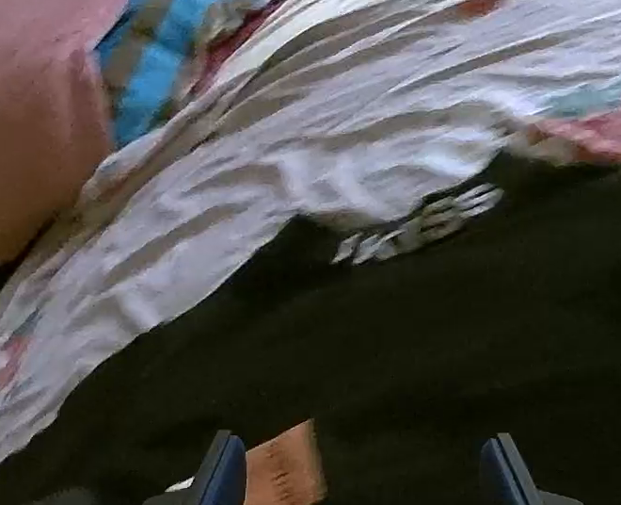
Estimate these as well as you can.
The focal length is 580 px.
Give me the range from the camera to pixel [326, 364]. Report lengths in inches. Format: JSON
Answer:
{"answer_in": 10.6}
Pixel [560, 356] and pixel [77, 73]: distance in inches? Format: JSON
Answer:
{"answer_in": 26.5}
I need to know which of pixel [560, 356] and pixel [429, 106] is farther from the camera. Format: JSON
Answer:
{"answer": "pixel [429, 106]"}
What's the distance to pixel [556, 146] from the camera position in inches? Format: JSON
Answer:
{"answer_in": 11.4}
Tell me how far into the scene pixel [172, 399] sits, measured from the camera. Report lengths in inches. Format: JSON
Answer:
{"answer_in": 12.6}
More than 10 inches between the camera and pixel [77, 73]? Format: JSON
Answer:
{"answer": true}
